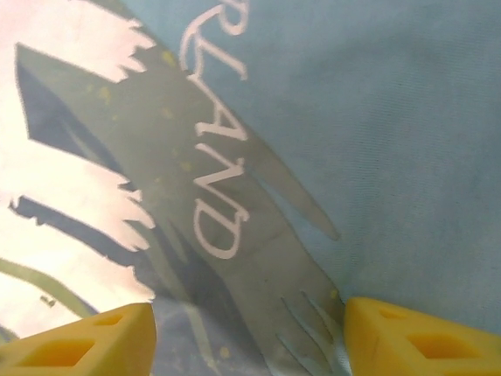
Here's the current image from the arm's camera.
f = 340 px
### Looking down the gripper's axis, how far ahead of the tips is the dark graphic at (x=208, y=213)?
I'd say 0.7 in.

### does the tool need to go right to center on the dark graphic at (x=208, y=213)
No

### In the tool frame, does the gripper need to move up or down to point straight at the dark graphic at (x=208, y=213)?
You'd move up.

